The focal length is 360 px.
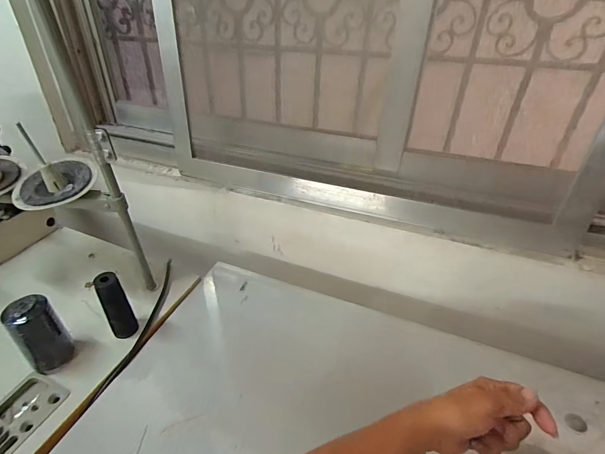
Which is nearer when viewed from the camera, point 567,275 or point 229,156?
point 567,275

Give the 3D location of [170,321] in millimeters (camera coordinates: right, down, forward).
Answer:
(-236, 168, 624)

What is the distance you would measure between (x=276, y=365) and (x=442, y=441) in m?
0.322

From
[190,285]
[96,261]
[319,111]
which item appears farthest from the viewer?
[319,111]

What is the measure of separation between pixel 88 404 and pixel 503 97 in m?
0.855

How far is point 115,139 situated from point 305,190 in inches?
23.44

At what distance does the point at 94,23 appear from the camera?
85.7 centimetres

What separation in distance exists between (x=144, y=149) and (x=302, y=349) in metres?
0.658

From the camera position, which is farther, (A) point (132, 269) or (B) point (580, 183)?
(A) point (132, 269)

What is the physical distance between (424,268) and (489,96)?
0.344 m

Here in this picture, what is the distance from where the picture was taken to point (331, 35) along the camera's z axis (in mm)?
747

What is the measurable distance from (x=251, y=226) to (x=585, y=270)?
59.1cm

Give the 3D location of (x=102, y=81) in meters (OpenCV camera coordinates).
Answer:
(-0.533, -0.387, 0.917)

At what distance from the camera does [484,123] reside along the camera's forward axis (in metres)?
0.731

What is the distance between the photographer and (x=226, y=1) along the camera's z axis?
2.595 ft

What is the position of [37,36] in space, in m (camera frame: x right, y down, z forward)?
(-0.626, -0.449, 0.800)

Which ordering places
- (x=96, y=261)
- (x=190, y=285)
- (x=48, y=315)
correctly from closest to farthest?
(x=48, y=315)
(x=190, y=285)
(x=96, y=261)

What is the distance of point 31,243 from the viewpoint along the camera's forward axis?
0.790 metres

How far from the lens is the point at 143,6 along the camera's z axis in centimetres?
87.3

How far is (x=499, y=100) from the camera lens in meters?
0.705

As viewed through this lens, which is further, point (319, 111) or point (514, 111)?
point (319, 111)

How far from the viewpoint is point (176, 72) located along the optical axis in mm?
709

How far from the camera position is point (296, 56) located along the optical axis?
796 mm
